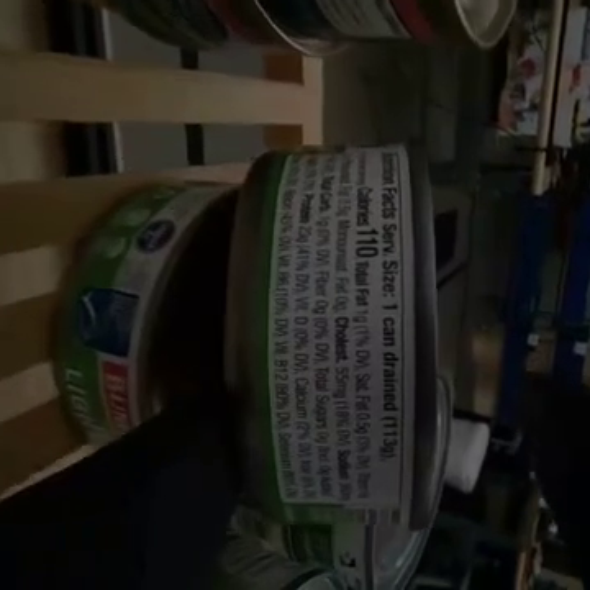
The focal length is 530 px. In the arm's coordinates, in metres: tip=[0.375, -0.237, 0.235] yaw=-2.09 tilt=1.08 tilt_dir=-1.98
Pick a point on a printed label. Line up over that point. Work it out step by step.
Printed label: pixel (340, 326)
Going straight down, the gripper lands at: (224, 353)
Error right in the picture ≈ -0.016 m, after correcting for the viewing angle (in raw pixels, the point is right of the landing spot)
Error up in the picture ≈ 0.018 m
Picture right, in the arm's axes = (cos(yaw), sin(yaw)) = (cos(-2.09), sin(-2.09)) = (-0.496, -0.868)
Picture up, in the arm's axes = (-sin(yaw), cos(yaw)) = (0.868, -0.496)
Move = error right · picture right + error up · picture up = -0.016 · (-0.496, -0.868) + 0.018 · (0.868, -0.496) = (0.024, 0.005) m
New position = tip + move = (0.375, -0.237) + (0.024, 0.005) = (0.399, -0.232) m
Distance to move = √(0.024² + 0.005²) = 0.025 m
Lined up to begin with (within 0.02 m)? 0.025 ≥ 0.02, so no
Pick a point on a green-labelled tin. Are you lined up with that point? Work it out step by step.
Green-labelled tin: pixel (143, 304)
Going straight down, the gripper lands at: (224, 353)
Error right in the picture ≈ -0.014 m
Error up in the picture ≈ 0.015 m
Picture right, in the arm's axes = (cos(yaw), sin(yaw)) = (cos(-2.09), sin(-2.09)) = (-0.496, -0.868)
Picture up, in the arm's axes = (-sin(yaw), cos(yaw)) = (0.868, -0.496)
Move = error right · picture right + error up · picture up = -0.014 · (-0.496, -0.868) + 0.015 · (0.868, -0.496) = (0.020, 0.005) m
New position = tip + move = (0.375, -0.237) + (0.020, 0.005) = (0.395, -0.232) m
Distance to move = √(0.020² + 0.005²) = 0.021 m
Lined up (within 0.02 m)? 0.021 ≥ 0.02, so no
